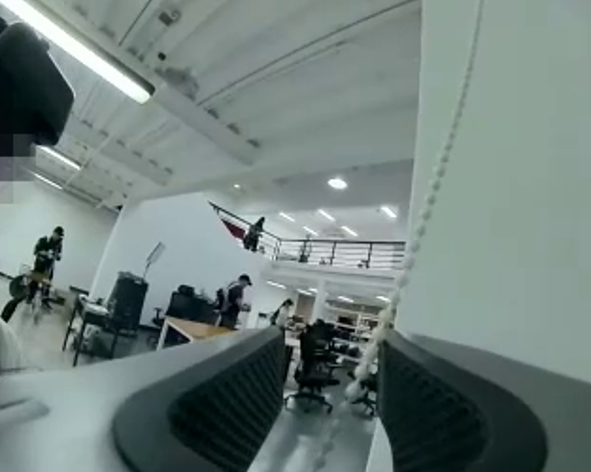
Q: Let me know the depth of point (225,127).
A: Point (225,127) sits about 2.21 m away.
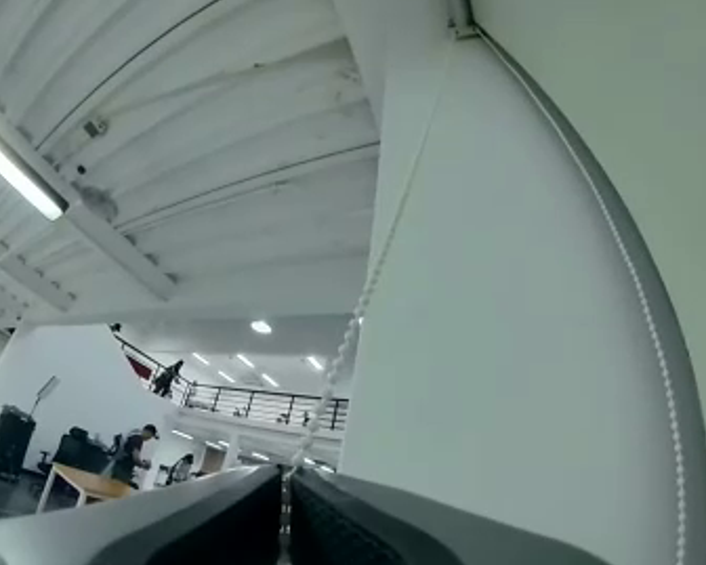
Q: Let me know the depth of point (181,66).
A: Point (181,66) sits about 0.99 m away.
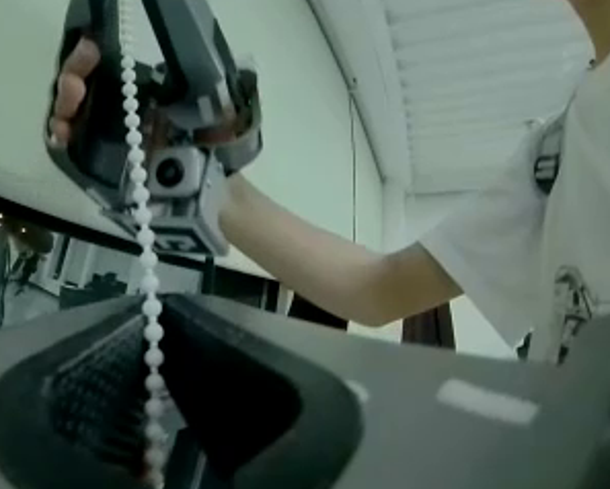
Q: Let me know the depth of point (374,31).
A: Point (374,31) sits about 1.46 m away.
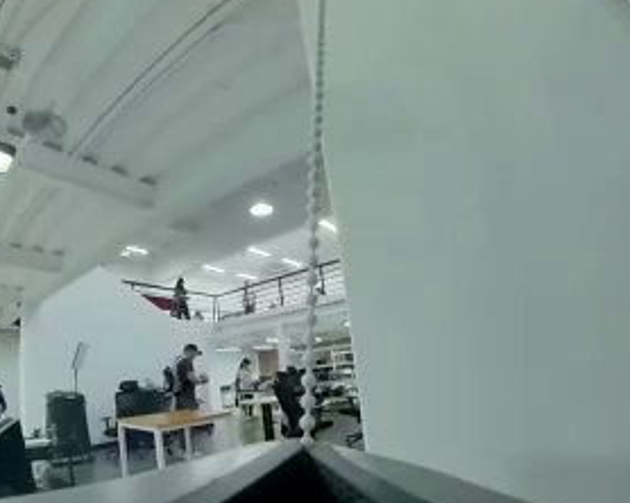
Q: Let me know the depth of point (14,218).
A: Point (14,218) sits about 2.35 m away.
